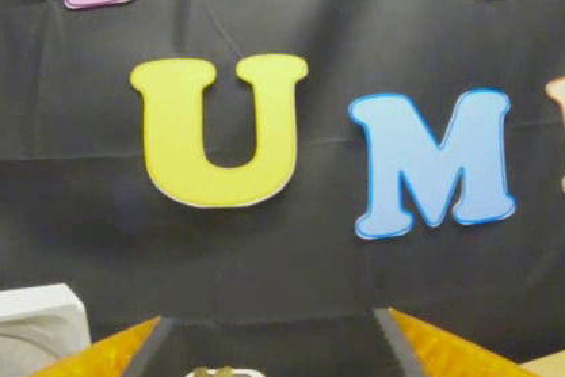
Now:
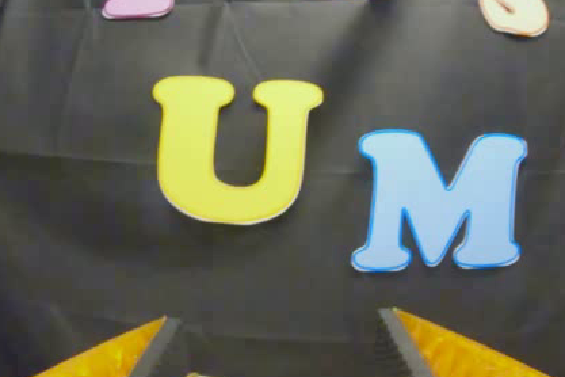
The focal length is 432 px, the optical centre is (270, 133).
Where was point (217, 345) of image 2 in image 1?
[231, 334]
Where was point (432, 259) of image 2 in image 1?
[434, 219]
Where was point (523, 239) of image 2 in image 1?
[516, 190]
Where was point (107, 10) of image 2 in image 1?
[70, 0]
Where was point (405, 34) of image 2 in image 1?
[380, 0]
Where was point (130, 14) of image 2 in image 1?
[96, 2]
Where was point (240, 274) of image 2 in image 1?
[246, 257]
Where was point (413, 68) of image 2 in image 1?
[392, 32]
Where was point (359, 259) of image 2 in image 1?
[363, 227]
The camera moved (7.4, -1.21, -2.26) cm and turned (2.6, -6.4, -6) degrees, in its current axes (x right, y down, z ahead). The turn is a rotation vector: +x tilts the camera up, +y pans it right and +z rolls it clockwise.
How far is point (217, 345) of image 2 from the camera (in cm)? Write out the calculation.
In image 1: (231, 334)
Lens distortion: too large to triangulate
Depth by eye ≈ 82.5 cm
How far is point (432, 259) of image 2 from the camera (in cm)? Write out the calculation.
In image 1: (434, 219)
Lens distortion: too large to triangulate
Depth by eye ≈ 79.0 cm
